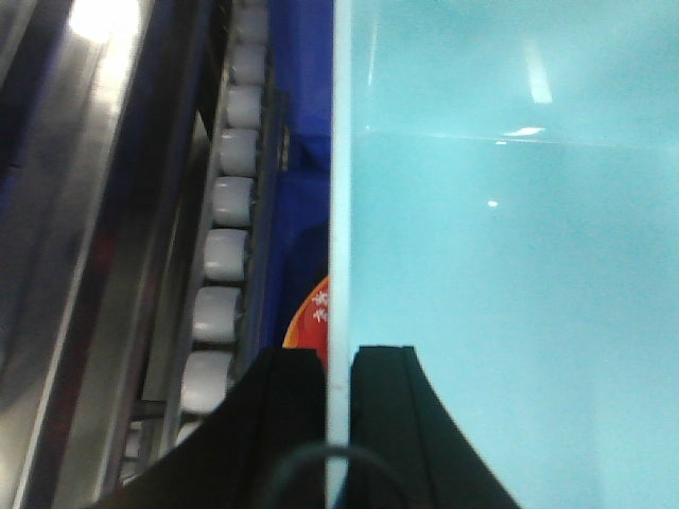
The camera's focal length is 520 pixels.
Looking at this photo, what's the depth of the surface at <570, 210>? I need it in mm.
About 223 mm.
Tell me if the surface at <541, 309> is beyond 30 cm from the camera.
No.
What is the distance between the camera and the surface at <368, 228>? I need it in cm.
About 22.2 cm.
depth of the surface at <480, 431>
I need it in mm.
About 199 mm.
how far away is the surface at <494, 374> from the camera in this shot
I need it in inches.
About 7.9 in.
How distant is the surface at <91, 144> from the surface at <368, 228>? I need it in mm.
About 177 mm.
